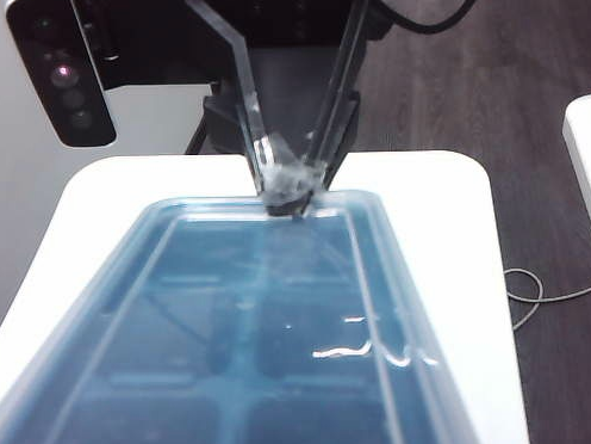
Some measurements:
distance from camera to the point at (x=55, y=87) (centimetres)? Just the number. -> 20.9
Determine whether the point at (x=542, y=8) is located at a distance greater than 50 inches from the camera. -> Yep.
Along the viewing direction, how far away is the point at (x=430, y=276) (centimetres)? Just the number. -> 16.3
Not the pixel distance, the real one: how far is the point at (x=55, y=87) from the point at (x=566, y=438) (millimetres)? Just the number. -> 1206
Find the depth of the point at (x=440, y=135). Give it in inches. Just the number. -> 66.8
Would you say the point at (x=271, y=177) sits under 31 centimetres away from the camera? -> Yep.
